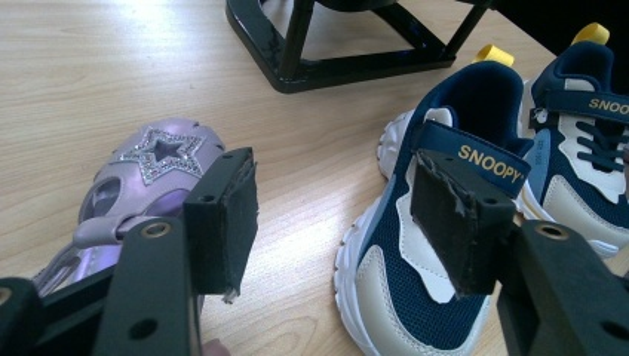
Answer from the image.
**Question:** Need depth of point (398, 276) from the camera.
**Answer:** Point (398, 276) sits about 6.8 in away.

**Question:** the depth at point (399, 287)?
**Answer:** Depth: 6.6 in.

**Question:** Distance between the purple shoe near (159, 157) and point (399, 287) please
**Answer:** Close to 5.6 in.

**Question:** How far is point (57, 199) from point (398, 276)?
**Answer:** Roughly 7.9 in.

**Question:** What distance separates point (352, 195) from the camera?
**Answer:** It's about 9.9 in away.

**Question:** i need the depth for point (57, 199)
**Answer:** Roughly 7.4 in from the viewpoint.

**Question:** Point (254, 272) — depth?
**Answer:** It's about 7.7 in away.

**Question:** In this image, which is closer: point (18, 241) or point (604, 104)?
**Answer:** Point (18, 241) is closest.

